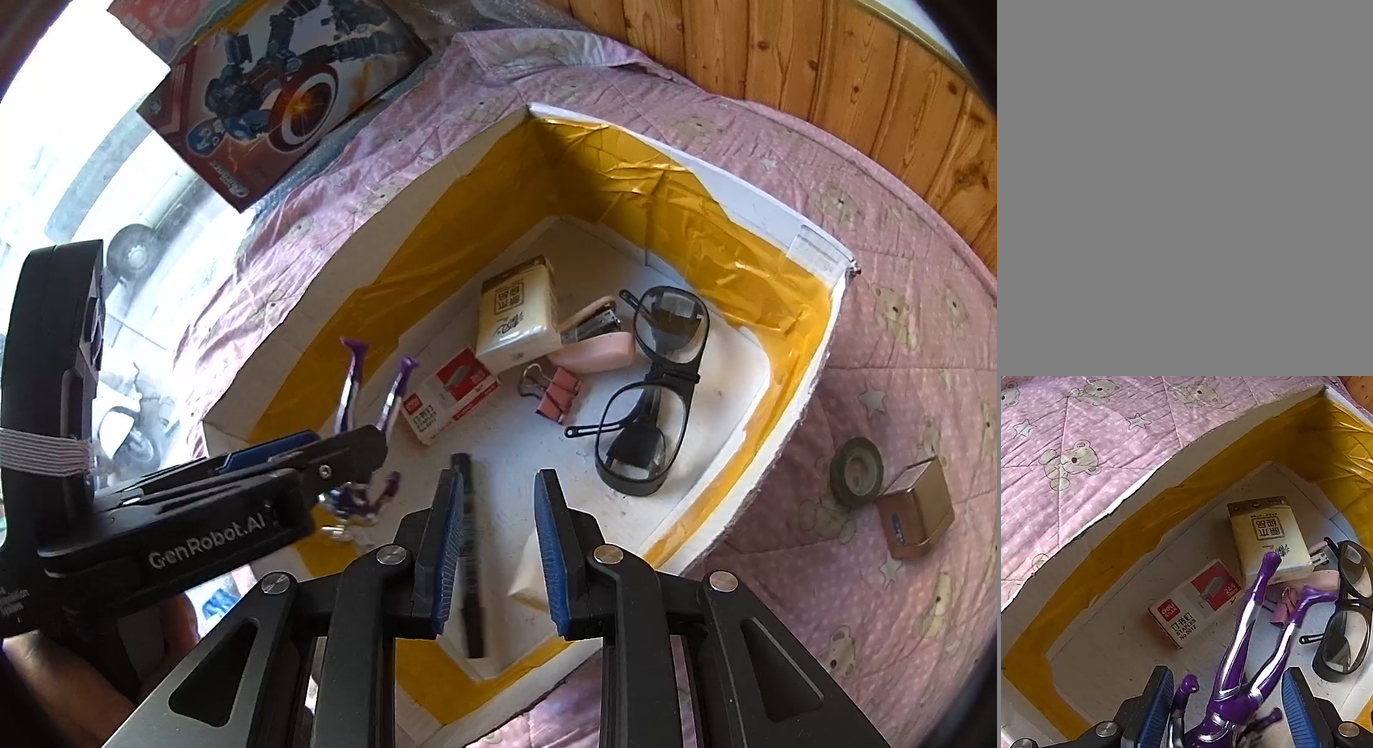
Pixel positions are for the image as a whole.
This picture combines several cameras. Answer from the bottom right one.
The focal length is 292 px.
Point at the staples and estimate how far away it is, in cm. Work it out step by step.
Pixel: (1196, 604)
Edges: (1163, 629), (1232, 575)
Apparent span = sqrt((1232 - 1163)^2 + (629 - 575)^2) = 88 px
Actual span: about 6.8 cm
Depth = focal length * actual span / apparent span = 292 * 6.8 / 88 = 22.6 cm
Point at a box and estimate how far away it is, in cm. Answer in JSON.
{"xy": [1132, 499], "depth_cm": 11.8}
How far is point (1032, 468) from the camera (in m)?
0.21
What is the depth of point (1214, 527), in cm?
25.2
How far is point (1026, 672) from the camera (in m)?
0.13
